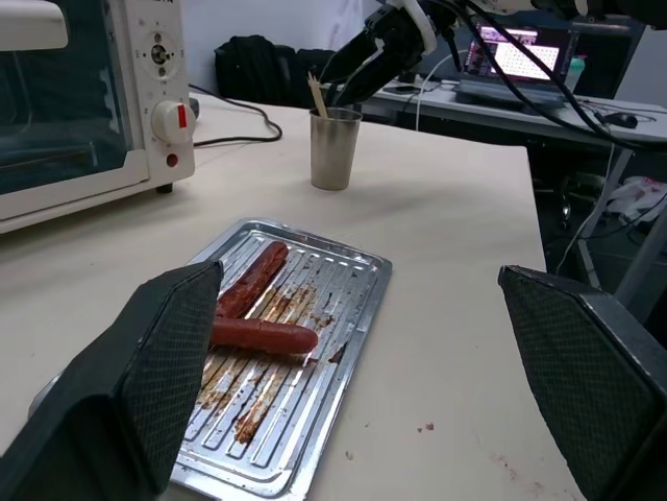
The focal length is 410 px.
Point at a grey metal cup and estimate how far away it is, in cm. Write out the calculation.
Position in the image: (335, 135)
Edges: (336, 109), (336, 189)
Apparent span = 189 - 109 = 80 px
Real span ≈ 9.1 cm
Depth = focal length · real span / apparent span = 410 · 9.1 / 80 = 46.6 cm
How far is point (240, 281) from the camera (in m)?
0.297
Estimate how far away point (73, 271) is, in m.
0.307
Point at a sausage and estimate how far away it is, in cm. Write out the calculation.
Position in the image: (255, 334)
Edges: (262, 350), (266, 321)
Apparent span = √((266 - 262)² + (350 - 321)²) = 29 px
Real span ≈ 1.7 cm
Depth = focal length · real span / apparent span = 410 · 1.7 / 29 = 24.0 cm
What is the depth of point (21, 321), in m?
0.255
